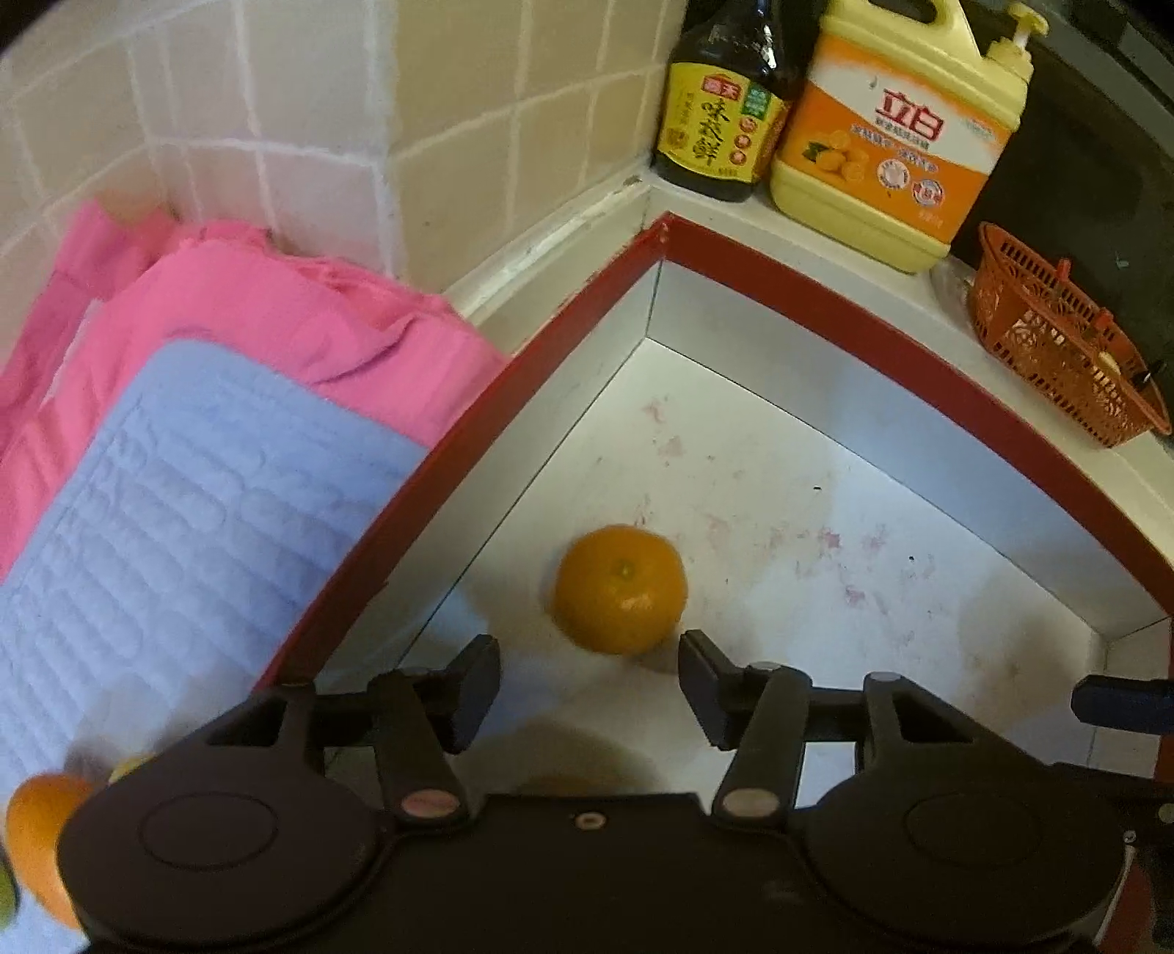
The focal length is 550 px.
### Where should a robot be, right or left of the blue towel seen at (221,492), to pull it away from the side edge of the picture it's nearest?
right

### If the photo were rotated 360 degrees, which side would the blue towel seen at (221,492) end up on, left or right?
left

